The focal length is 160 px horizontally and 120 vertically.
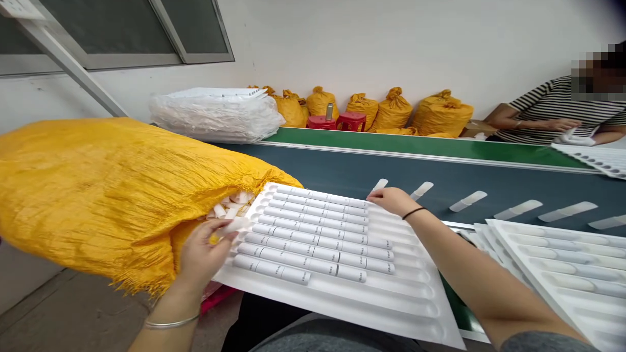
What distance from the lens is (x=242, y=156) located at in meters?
0.559

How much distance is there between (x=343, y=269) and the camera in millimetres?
305

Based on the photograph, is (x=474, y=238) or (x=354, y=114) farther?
(x=354, y=114)

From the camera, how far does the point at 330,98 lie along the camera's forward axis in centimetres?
204.6

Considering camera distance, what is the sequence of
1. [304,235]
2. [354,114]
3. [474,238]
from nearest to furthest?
[304,235]
[474,238]
[354,114]

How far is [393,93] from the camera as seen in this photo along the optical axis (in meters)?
1.986

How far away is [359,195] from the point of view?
1.557ft

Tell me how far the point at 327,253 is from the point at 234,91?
3.216 ft

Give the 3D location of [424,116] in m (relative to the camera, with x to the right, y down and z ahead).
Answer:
(1.379, -0.985, 2.069)

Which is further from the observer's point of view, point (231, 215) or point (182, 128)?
point (182, 128)

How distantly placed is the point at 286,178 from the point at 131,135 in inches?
21.26

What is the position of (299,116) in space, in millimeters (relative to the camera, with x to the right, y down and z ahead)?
(-167, -959, 1980)

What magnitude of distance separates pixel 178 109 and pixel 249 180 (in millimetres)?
570

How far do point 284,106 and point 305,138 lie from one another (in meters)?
1.149

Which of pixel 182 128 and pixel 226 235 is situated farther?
pixel 182 128

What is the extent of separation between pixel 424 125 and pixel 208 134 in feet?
7.660

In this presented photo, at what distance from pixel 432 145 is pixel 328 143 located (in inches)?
24.04

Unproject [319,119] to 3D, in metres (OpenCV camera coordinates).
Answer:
(0.065, -0.808, 1.741)

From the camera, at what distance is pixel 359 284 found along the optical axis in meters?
0.290

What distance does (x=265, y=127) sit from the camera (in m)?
0.785

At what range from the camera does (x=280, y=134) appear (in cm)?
95.2

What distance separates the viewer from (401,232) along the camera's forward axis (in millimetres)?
384

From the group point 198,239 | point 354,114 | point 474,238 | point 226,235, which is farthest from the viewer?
point 354,114
